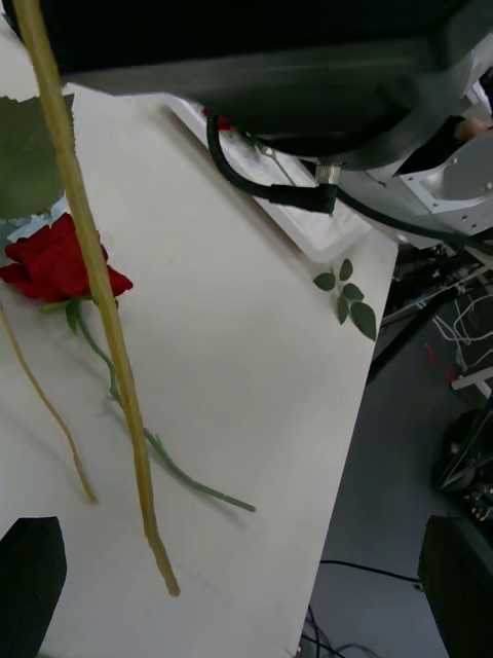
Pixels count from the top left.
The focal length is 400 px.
Which lies at a shorter distance from the camera: the spot at pixel [468, 411] or the spot at pixel [340, 166]? Answer in a sentence.
Answer:
Between the spot at pixel [468, 411] and the spot at pixel [340, 166], the one more in the foreground is the spot at pixel [340, 166].
So which is further, the spot at pixel [152, 584] or the spot at pixel [316, 113]? Answer in a sentence.
Answer:
Seen from the camera, of the spot at pixel [152, 584] and the spot at pixel [316, 113] the further one is the spot at pixel [152, 584].
distance camera the spot at pixel [267, 37]
Answer in a sentence.
Answer:
In camera coordinates, the spot at pixel [267, 37] has a depth of 69 mm.
Find how much deeper the spot at pixel [296, 638] is than the spot at pixel [307, 118] in this image. Answer in a sentence.
Answer:
The additional distance from the camera to the spot at pixel [296, 638], beyond the spot at pixel [307, 118], is 243 mm.
How far are the spot at pixel [152, 584] and the spot at pixel [307, 118] from each other? Answer in a sentence.
Answer:
Going straight from the spot at pixel [152, 584] to the spot at pixel [307, 118] covers 323 mm.
What's the spatial distance between the spot at pixel [340, 166] and the spot at pixel [468, 411]? Reply in plain English.
Answer:
Straight-line distance, the spot at pixel [340, 166] to the spot at pixel [468, 411]: 2769 mm.
Measure the spot at pixel [296, 638] to the spot at pixel [316, 113], straight line. Answer in a sentence.
Answer:
The distance separating the spot at pixel [296, 638] and the spot at pixel [316, 113] is roughly 413 mm.
